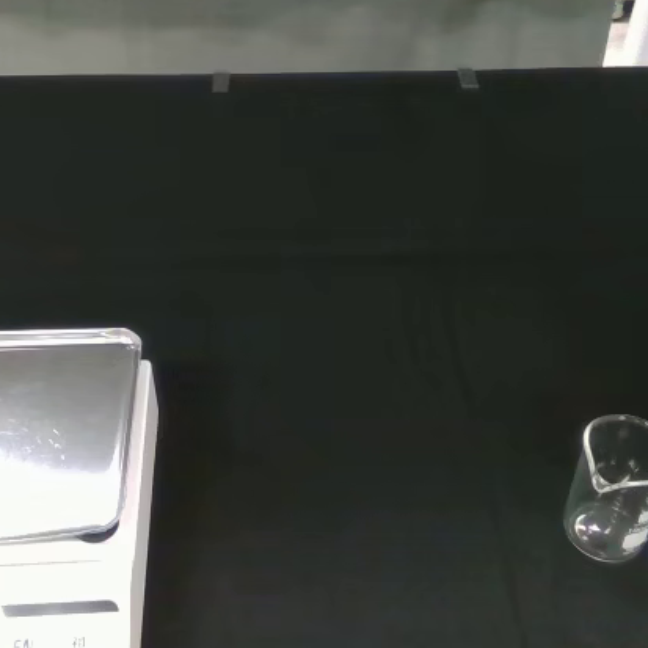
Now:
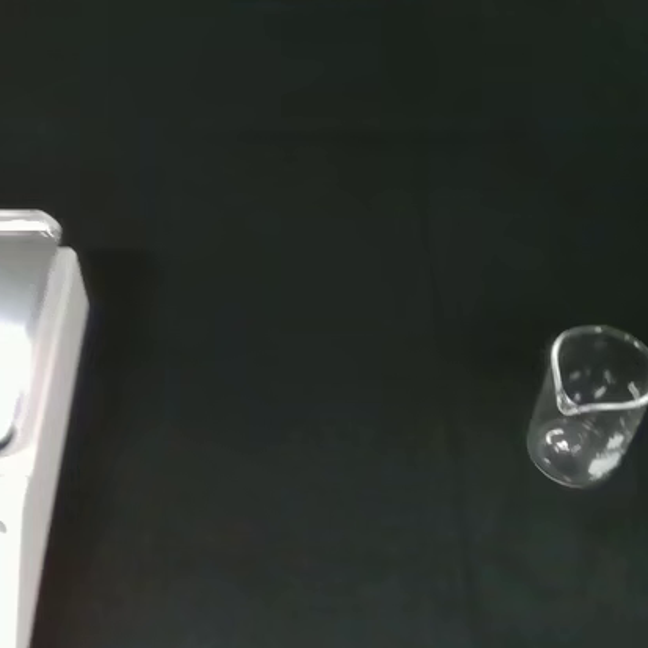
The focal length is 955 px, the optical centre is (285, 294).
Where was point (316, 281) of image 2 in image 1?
[359, 384]
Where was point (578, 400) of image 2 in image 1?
[610, 481]
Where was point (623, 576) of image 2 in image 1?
out of view
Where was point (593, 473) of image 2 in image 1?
[626, 547]
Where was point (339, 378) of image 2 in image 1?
[389, 471]
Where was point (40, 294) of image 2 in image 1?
[129, 400]
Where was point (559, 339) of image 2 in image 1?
[588, 428]
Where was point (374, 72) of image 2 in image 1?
[392, 199]
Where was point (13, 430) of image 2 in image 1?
[119, 516]
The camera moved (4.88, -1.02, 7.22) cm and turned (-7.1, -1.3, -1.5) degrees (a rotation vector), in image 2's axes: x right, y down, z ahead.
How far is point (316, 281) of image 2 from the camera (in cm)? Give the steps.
In image 1: (359, 384)
Lens distortion: small
With the camera's turn undone = (359, 384) rotated by (7.1, 1.3, 1.5) degrees = (380, 268)
Shift in x = 380 - 316 = 64 px
Pixels from centre = 380 - 285 = 95 px
Depth = (focal length × move right - pixels from centre × move ahead) / shift = (955 × 4.88 - 95 × 7.22) / 64 = (4660.4 - 685.9) / 64 = 3974.5 / 64 = 62.1 cm
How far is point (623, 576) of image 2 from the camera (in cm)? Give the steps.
In image 1: out of view, so can't triangulate
Depth ≈ 48.8 cm
